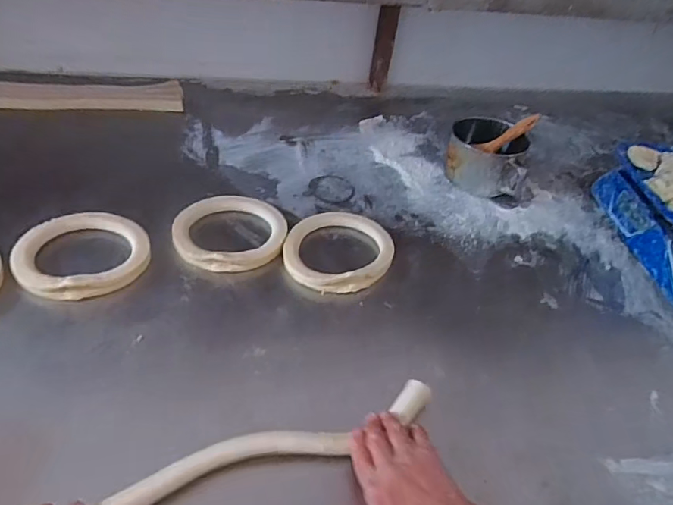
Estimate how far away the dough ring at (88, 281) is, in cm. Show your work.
Endpoints: (10, 271), (150, 240)
True span: about 20.3 cm
Apparent span = sqrt((150 - 10)^2 + (271 - 240)^2) = 143 px
Focal length: about 500 px
Distance = focal length * true span / apparent span = 500 * 20.3 / 143 = 71.0 cm
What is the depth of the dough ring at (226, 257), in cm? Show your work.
Endpoints: (171, 232), (287, 232)
True span: about 17.8 cm
Apparent span = 287 - 171 = 116 px
Distance = focal length * true span / apparent span = 500 * 17.8 / 116 = 76.7 cm
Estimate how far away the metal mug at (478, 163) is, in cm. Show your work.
Endpoints: (446, 150), (528, 150)
True span: about 15.3 cm
Apparent span = 528 - 446 = 82 px
Distance = focal length * true span / apparent span = 500 * 15.3 / 82 = 93.3 cm
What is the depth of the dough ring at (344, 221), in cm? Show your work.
Endpoints: (282, 252), (394, 252)
True span: about 17.2 cm
Apparent span = 394 - 282 = 112 px
Distance = focal length * true span / apparent span = 500 * 17.2 / 112 = 76.8 cm
